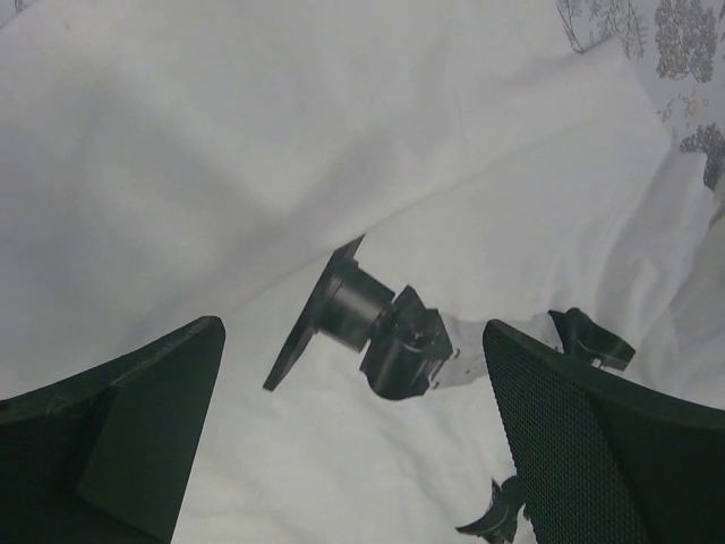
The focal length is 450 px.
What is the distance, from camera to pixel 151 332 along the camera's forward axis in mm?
199

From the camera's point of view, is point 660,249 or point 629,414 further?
point 660,249

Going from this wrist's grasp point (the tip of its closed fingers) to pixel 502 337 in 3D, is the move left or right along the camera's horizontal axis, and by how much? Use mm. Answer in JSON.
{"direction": "right", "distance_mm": 45}

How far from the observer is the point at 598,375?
9.4 centimetres

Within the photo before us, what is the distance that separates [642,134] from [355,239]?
0.714 feet

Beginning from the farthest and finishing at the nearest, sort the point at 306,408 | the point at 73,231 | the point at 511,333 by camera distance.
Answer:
the point at 306,408 → the point at 73,231 → the point at 511,333

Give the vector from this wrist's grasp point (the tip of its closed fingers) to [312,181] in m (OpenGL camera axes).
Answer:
(-0.018, 0.063, -0.062)

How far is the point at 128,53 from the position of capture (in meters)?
0.17

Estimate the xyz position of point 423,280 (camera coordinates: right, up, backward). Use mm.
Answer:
(39, -2, -252)

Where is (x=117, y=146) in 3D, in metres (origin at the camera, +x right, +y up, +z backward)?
(-0.094, 0.052, -0.176)

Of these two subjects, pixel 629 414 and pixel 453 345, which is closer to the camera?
pixel 629 414

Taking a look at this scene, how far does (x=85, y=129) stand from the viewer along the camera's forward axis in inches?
6.69

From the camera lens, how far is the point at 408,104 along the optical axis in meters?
0.22

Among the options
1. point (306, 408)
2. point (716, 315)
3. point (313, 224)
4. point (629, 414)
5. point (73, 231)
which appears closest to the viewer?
point (629, 414)

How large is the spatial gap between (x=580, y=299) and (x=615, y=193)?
0.249 feet

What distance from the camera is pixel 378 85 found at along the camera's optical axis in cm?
21.3

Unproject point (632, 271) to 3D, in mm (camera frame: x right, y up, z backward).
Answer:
(205, 3, -323)

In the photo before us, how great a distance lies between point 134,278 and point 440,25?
0.19 m

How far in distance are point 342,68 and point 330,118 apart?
2.3cm

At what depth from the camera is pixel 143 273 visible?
0.19 meters

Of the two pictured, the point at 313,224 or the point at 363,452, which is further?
the point at 363,452

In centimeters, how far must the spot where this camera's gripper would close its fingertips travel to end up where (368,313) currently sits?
9.4

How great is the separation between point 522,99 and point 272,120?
14.4 centimetres

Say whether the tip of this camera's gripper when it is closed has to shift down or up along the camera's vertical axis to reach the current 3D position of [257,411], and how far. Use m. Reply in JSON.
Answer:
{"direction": "down", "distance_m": 0.053}

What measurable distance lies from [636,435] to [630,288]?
30.3 cm

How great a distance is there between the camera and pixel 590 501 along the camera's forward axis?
0.08 metres

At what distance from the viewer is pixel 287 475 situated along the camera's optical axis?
0.25m
